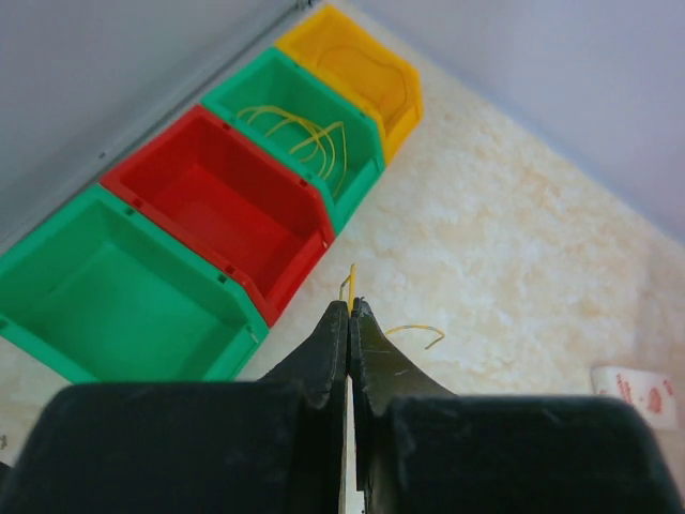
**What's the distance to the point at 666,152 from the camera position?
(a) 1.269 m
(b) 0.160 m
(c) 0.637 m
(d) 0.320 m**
(c)

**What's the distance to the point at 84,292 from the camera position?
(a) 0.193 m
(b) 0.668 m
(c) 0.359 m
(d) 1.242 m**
(c)

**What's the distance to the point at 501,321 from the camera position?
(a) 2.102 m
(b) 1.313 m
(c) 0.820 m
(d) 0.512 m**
(d)

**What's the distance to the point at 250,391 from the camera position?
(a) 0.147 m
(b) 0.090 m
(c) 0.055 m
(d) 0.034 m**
(d)

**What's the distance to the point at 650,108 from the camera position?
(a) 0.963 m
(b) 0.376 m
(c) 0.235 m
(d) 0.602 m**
(d)

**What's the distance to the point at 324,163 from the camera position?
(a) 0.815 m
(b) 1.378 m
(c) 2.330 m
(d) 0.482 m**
(d)

